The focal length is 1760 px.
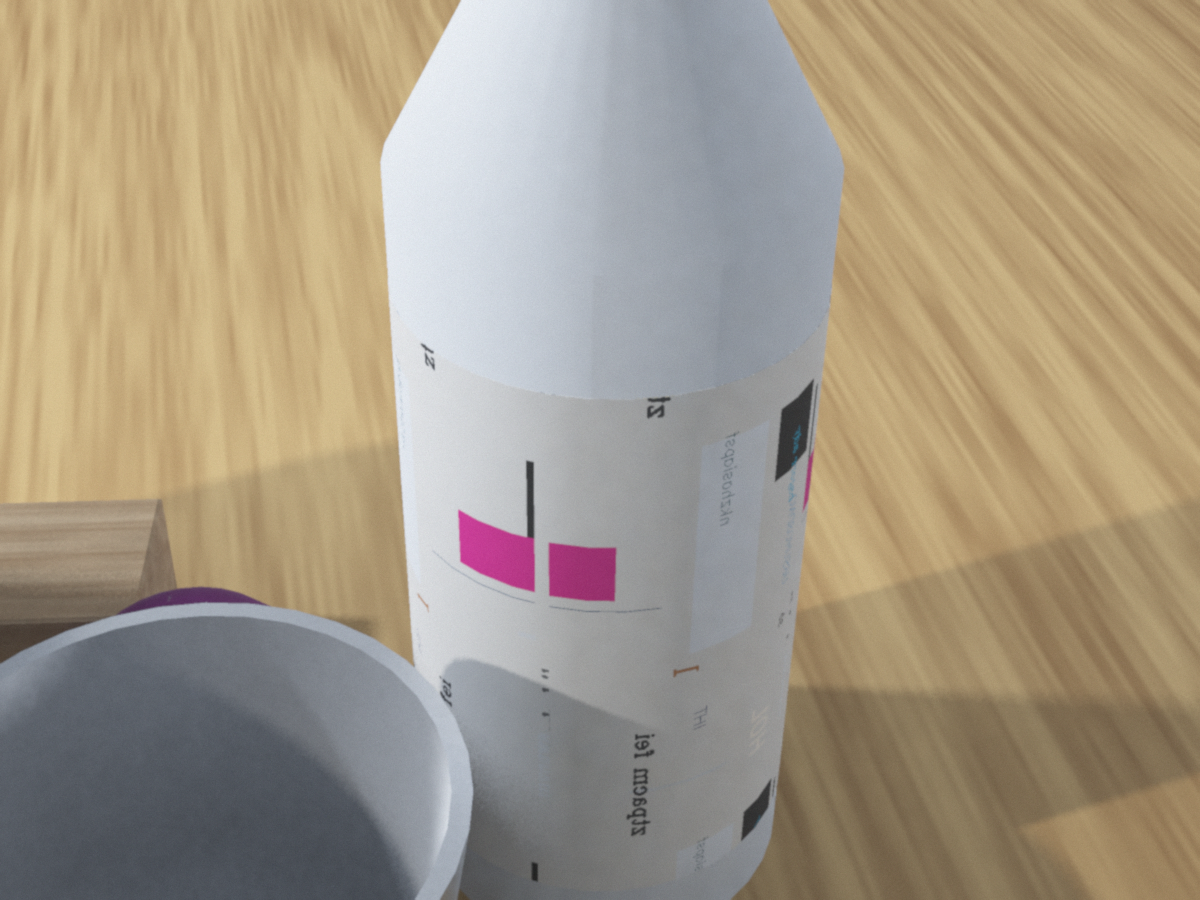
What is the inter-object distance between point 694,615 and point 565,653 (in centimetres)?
2.2

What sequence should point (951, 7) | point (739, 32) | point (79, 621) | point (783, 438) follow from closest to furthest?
point (739, 32) → point (783, 438) → point (79, 621) → point (951, 7)

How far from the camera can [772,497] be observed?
0.276 metres

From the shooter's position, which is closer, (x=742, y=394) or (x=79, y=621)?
(x=742, y=394)

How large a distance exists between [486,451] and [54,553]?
13.7cm

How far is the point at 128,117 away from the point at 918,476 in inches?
12.07

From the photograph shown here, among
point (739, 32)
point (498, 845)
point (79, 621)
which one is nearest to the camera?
point (739, 32)

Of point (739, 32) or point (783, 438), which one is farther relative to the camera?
point (783, 438)

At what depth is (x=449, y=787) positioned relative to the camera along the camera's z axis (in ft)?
0.802

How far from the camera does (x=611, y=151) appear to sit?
23.6 centimetres

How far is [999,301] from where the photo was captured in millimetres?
506

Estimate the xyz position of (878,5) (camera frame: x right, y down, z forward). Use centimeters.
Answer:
(10.7, -17.1, 67.7)

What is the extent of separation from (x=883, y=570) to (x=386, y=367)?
0.148 m

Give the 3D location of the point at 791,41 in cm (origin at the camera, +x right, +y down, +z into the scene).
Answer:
(7.1, -15.1, 64.9)

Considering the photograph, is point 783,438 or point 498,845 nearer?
point 783,438

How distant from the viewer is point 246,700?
0.278 m

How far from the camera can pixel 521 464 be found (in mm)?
261

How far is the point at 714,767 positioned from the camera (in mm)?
304

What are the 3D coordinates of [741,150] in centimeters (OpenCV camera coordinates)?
(1.9, -4.1, 24.1)

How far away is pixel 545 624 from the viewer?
0.913 feet

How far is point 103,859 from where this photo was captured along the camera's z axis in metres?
0.283

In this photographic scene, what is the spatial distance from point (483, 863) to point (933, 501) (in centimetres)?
16.3
